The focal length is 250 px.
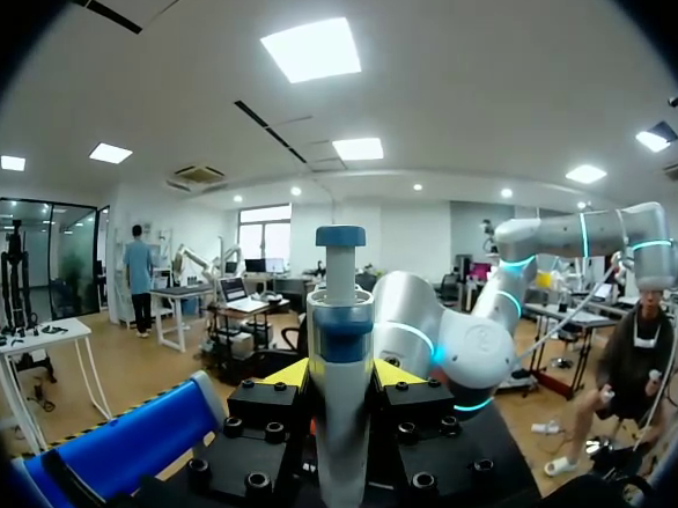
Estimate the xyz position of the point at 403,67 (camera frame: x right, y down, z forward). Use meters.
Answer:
(0.492, -1.465, 1.463)

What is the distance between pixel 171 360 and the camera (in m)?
2.150

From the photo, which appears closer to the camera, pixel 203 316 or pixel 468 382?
pixel 468 382

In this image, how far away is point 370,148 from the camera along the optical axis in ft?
9.837

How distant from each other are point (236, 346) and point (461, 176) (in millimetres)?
3975

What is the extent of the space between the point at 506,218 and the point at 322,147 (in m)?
4.463

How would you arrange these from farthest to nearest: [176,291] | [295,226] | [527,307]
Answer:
[295,226], [176,291], [527,307]

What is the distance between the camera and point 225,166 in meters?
3.366

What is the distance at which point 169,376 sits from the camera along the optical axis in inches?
70.28

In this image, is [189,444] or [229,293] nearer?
[189,444]

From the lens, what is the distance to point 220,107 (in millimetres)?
1859

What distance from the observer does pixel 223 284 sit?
201.7cm

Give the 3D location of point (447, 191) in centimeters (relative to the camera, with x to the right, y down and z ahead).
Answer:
(210.7, -124.6, 438.3)

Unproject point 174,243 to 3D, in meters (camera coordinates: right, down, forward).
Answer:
(-3.417, -0.267, 4.276)

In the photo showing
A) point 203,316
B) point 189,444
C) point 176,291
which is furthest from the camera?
point 203,316

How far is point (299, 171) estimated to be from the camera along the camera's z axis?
394.8 cm

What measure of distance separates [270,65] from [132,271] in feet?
10.572

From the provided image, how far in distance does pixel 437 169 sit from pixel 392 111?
1.717 metres

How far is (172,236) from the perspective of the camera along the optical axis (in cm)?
421.8

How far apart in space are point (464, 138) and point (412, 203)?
2726mm

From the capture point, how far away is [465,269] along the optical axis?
15.459 feet

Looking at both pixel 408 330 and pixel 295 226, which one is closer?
pixel 408 330

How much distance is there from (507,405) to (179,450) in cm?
227.7
